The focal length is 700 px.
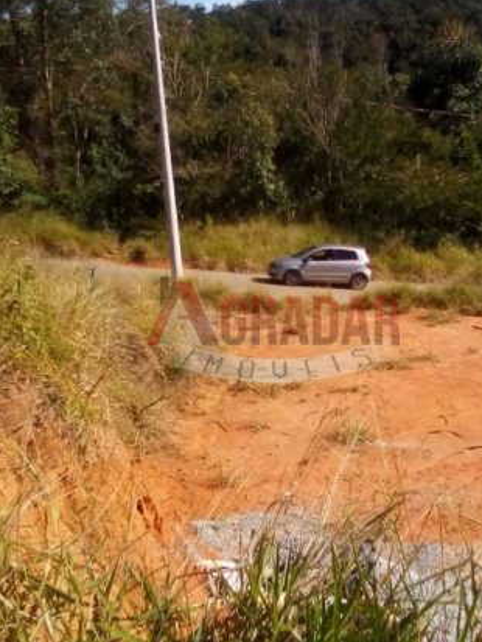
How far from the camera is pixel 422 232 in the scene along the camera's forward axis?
1950cm

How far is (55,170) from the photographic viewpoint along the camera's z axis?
2249 centimetres

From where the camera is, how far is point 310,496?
4.71 metres

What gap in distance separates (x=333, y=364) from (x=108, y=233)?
12.0m

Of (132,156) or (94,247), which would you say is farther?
(132,156)

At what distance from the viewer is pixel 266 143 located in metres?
21.0

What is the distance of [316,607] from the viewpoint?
1673 millimetres

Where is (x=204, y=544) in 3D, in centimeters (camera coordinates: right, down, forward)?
(-19, 116, 361)

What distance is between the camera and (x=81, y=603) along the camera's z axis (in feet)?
5.48

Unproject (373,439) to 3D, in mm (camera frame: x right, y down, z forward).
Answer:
(1119, 993, 5816)

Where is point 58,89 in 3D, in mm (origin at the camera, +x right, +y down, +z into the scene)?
(-5695, -7247, 22347)

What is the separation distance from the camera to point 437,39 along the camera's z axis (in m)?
21.3

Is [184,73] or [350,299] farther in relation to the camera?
[184,73]

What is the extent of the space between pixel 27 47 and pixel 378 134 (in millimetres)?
10948

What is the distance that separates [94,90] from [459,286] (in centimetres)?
1438

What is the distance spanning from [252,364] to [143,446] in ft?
11.9

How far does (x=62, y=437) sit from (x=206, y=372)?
420cm

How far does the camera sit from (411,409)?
23.0 ft

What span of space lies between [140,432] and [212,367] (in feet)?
10.1

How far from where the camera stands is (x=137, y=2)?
21.3m

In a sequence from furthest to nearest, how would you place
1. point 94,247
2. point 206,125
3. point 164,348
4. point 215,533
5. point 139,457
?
point 206,125 → point 94,247 → point 164,348 → point 139,457 → point 215,533

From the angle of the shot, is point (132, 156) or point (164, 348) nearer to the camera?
point (164, 348)

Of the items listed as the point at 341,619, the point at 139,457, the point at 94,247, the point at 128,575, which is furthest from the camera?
the point at 94,247
